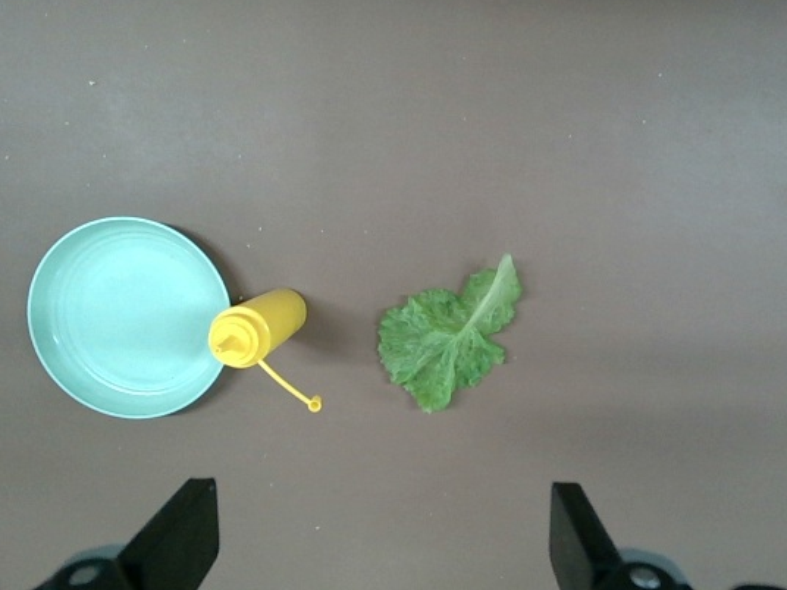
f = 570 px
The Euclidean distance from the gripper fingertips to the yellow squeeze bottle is 28.5 cm.
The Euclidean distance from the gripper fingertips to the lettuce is 39.6 cm.
